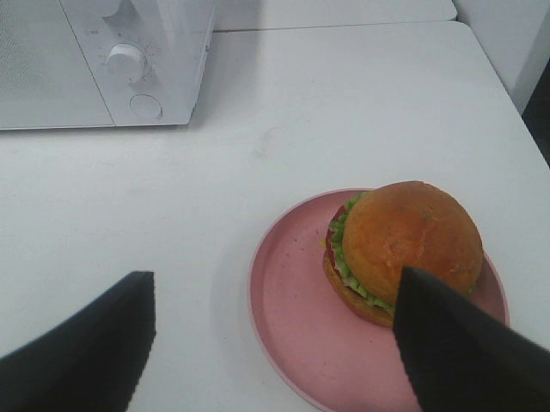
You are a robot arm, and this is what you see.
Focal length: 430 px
How much must you move, and which ways, to put your fingers on the pink plate located at x=291, y=309? Use millimetres.

19mm to the right, 162mm down, 214mm forward.

How far must you still advance to be level with the burger located at x=404, y=245? Use millimetres.

165mm.

left or right of the jaws: the burger located at x=404, y=245

Right.

